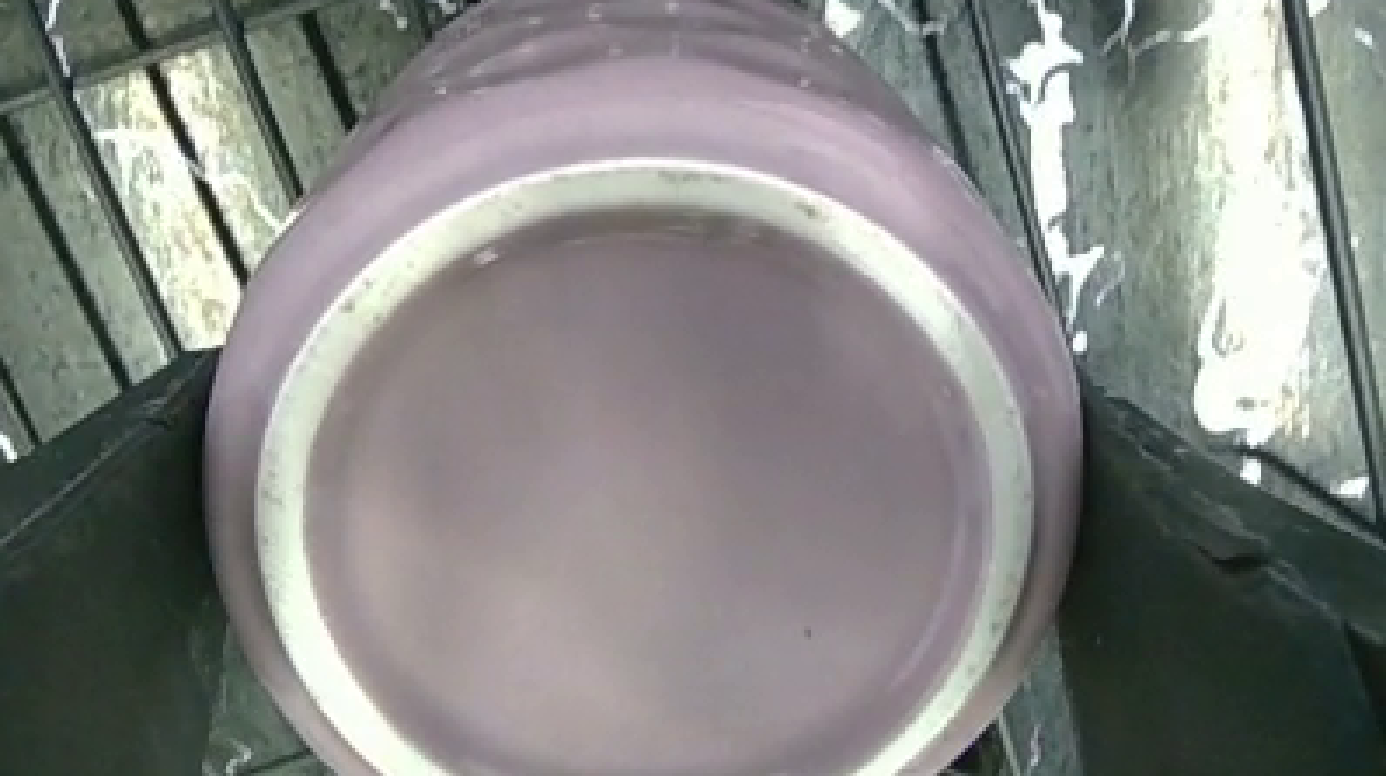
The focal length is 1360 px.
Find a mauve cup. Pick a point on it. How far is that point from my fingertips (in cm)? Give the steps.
Where the fingertips would meet: at (656, 401), depth ~ 14.9 cm
Mauve cup: at (642, 447), depth ~ 12.1 cm
Forward = object depth - fingertip depth = 12.1 - 14.9 = -2.8 cm
Right of the fingertips ~ -0.1 cm
Down from the fingertips ~ 0.0 cm
Total distance = sqrt(forward**2 + right**2 + down**2) = sqrt((-2.8)**2 + (-0.1)**2 + 0.0**2) = 2.8 cm
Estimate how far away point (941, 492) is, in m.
0.120
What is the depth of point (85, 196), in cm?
21.9
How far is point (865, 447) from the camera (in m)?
0.120
